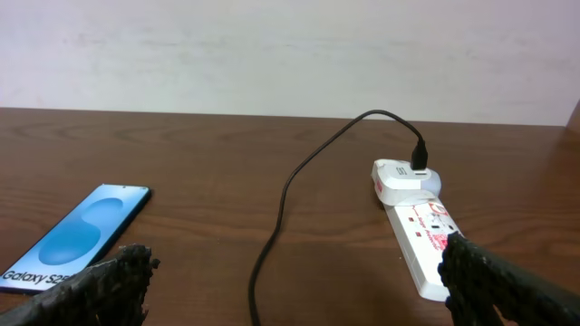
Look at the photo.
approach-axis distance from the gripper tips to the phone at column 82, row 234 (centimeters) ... 17.6
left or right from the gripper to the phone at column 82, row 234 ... left
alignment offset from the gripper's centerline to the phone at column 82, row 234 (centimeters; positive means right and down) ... [-21.9, 12.8]
